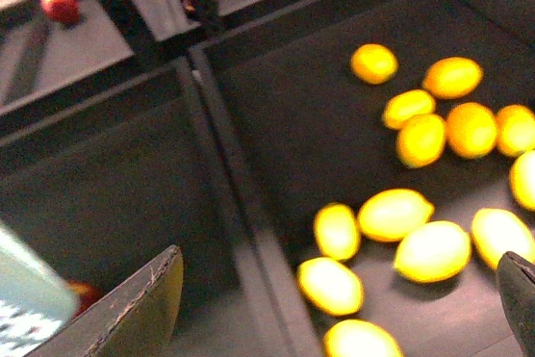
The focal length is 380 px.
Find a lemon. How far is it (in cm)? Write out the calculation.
Location: (432, 251)
Edge pixels: (398, 270), (468, 235)
Size in the image = sqrt((468 - 398)^2 + (270 - 235)^2) = 78 px
Real size ≈ 9.0 cm
Distance from the camera = focal length * real size / size in the image = 380 * 9.0 / 78 = 43.8 cm
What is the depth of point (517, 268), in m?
0.092
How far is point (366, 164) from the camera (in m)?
0.591
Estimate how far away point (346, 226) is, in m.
0.488
